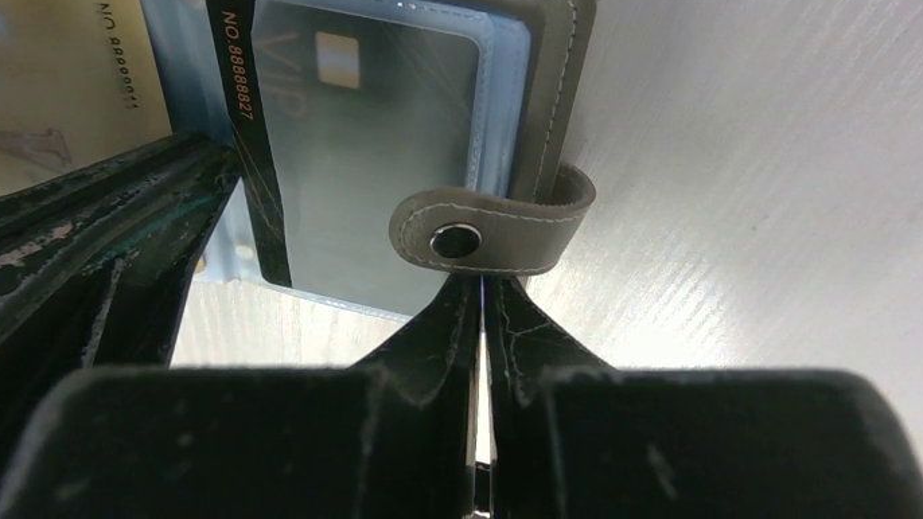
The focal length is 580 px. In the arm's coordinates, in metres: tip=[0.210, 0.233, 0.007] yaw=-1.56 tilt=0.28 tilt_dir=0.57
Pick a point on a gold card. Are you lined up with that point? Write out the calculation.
Gold card: at (39, 82)
Going straight down, the gripper lands at: (483, 250)
Error right in the picture ≈ -0.084 m
Error up in the picture ≈ 0.053 m
Picture right, in the arm's axes = (cos(yaw), sin(yaw)) = (cos(-1.56), sin(-1.56)) = (0.011, -1.000)
Picture up, in the arm's axes = (-sin(yaw), cos(yaw)) = (1.000, 0.011)
Move = error right * picture right + error up * picture up = -0.084 * (0.011, -1.000) + 0.053 * (1.000, 0.011) = (0.052, 0.085) m
New position = tip + move = (0.210, 0.233) + (0.052, 0.085) = (0.262, 0.318) m
Distance to move = sqrt(0.052^2 + 0.085^2) = 0.100 m
Lined up (within 0.02 m)? 0.100 >= 0.02, so no
